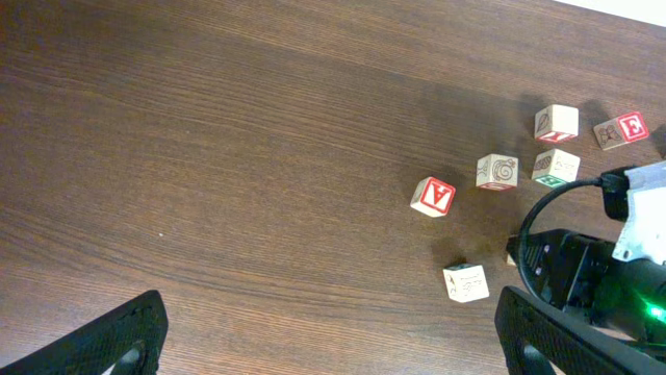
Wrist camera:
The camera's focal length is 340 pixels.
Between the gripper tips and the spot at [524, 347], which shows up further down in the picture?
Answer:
the spot at [524, 347]
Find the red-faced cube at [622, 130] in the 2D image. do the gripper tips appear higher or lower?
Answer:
lower
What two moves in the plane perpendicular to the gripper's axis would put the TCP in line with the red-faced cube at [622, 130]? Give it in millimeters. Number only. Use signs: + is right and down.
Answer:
320, 33
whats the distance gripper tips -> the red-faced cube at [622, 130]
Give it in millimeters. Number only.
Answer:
433
